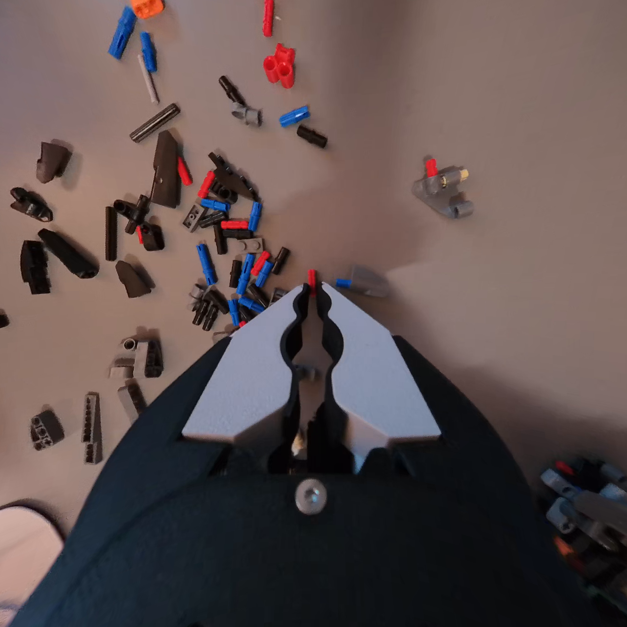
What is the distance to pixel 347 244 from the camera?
0.149m

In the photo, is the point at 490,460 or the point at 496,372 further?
the point at 496,372

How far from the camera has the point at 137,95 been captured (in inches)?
5.77

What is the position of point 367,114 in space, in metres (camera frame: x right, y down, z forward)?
(0.028, -0.105, 0.138)

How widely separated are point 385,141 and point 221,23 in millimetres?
105

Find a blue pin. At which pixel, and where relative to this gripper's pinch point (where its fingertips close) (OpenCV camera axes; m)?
(343, 283), offset (0.017, -0.001, -0.004)

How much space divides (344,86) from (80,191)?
0.163 meters

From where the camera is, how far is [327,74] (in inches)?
5.39

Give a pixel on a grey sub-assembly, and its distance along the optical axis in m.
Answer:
(442, 190), 0.137 m

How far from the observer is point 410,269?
5.81 inches

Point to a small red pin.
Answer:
(312, 281)

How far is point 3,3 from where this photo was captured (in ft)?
0.477

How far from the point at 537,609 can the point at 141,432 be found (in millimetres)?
79

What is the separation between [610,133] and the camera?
0.426 ft

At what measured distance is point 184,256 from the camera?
0.158m

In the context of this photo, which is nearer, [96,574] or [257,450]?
[96,574]

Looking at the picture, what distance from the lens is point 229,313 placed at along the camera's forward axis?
16.0cm

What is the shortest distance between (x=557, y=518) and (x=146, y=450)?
202mm

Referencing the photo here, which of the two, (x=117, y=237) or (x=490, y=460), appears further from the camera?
(x=117, y=237)

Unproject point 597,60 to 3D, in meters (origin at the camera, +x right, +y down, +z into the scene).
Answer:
(0.136, -0.121, 0.126)
